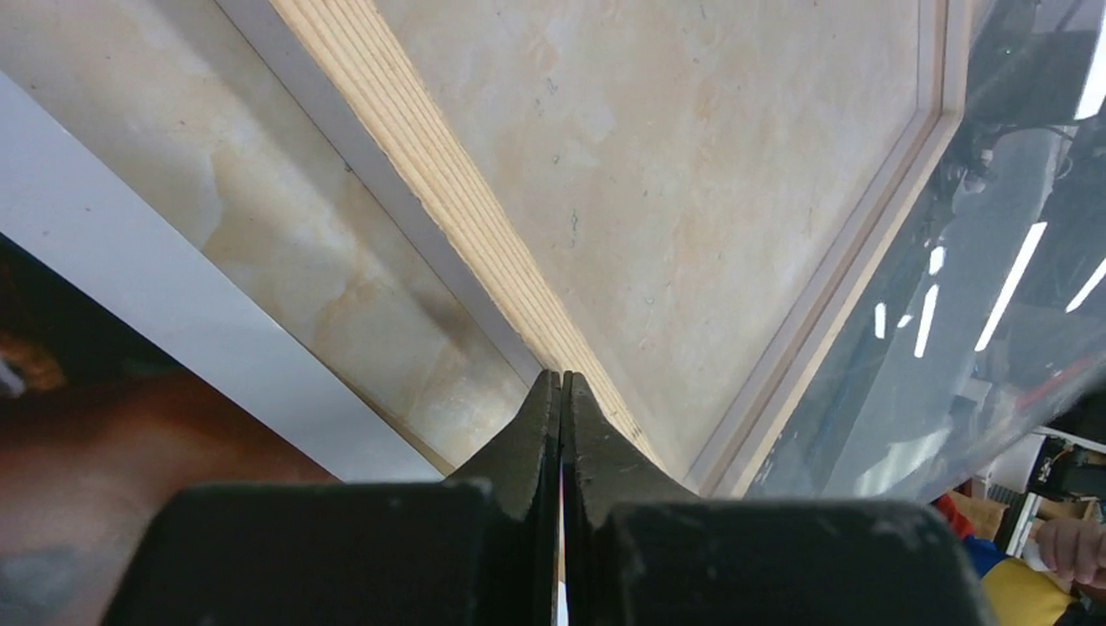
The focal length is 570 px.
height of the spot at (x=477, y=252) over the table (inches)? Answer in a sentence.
Measured up from the table, the spot at (x=477, y=252) is at 0.6 in.
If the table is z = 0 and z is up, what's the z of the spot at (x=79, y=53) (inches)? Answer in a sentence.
The spot at (x=79, y=53) is 0.0 in above the table.
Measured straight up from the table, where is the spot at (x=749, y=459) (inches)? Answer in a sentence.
The spot at (x=749, y=459) is 0.7 in above the table.
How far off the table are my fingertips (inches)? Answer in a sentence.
To bring its tips level with the table, the hand must descend 0.9 in.
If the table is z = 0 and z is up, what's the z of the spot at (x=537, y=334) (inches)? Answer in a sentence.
Measured up from the table, the spot at (x=537, y=334) is at 0.8 in.
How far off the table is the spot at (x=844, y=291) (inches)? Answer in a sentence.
Relative to the table, the height of the spot at (x=844, y=291) is 0.6 in.
